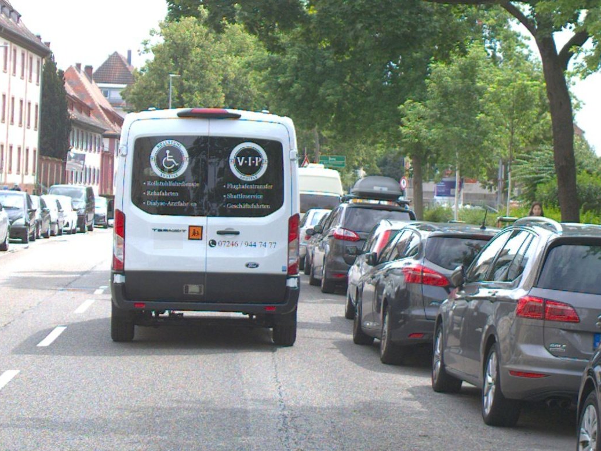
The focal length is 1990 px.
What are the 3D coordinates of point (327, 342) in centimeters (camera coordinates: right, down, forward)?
(31, 130, 2242)

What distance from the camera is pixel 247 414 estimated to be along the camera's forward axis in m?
14.3

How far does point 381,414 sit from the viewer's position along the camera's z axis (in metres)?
15.0

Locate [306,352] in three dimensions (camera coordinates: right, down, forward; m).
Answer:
(0.07, 1.31, 20.65)

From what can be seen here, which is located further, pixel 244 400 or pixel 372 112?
pixel 372 112

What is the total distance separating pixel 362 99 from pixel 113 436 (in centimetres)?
5493

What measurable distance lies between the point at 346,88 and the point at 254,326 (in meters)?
44.9

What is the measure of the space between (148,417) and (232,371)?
3.83 meters

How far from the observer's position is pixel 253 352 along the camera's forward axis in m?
20.3

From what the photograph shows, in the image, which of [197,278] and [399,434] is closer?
[399,434]

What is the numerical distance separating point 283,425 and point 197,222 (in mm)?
6500

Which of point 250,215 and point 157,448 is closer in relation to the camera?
point 157,448

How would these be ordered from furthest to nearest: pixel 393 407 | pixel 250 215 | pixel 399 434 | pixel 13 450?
pixel 250 215 > pixel 393 407 > pixel 399 434 > pixel 13 450

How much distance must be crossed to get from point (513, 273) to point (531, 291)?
146 cm

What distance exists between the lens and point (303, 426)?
1372 centimetres

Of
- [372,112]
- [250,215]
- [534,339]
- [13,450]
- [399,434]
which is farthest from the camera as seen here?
[372,112]

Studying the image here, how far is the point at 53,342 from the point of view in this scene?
2103cm

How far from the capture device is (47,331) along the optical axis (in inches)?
904

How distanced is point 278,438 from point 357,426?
107cm

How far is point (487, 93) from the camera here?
56517 millimetres

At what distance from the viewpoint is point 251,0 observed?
124ft

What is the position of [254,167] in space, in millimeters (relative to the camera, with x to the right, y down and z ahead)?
(-465, -581, 20088)

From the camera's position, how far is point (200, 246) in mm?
20006
